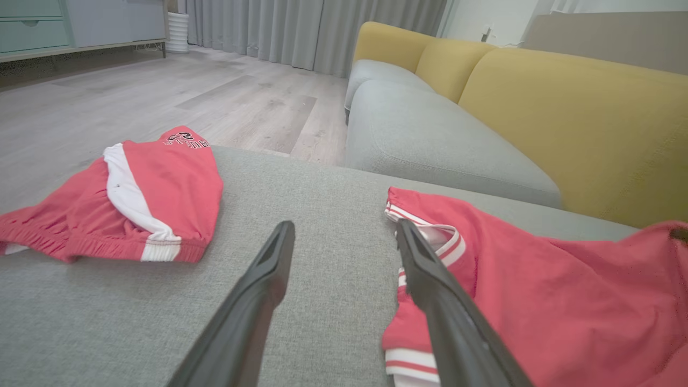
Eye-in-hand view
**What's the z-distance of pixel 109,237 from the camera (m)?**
about 0.202 m

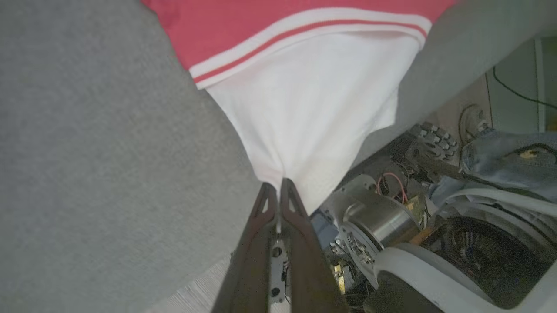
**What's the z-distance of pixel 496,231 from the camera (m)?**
about 0.271 m

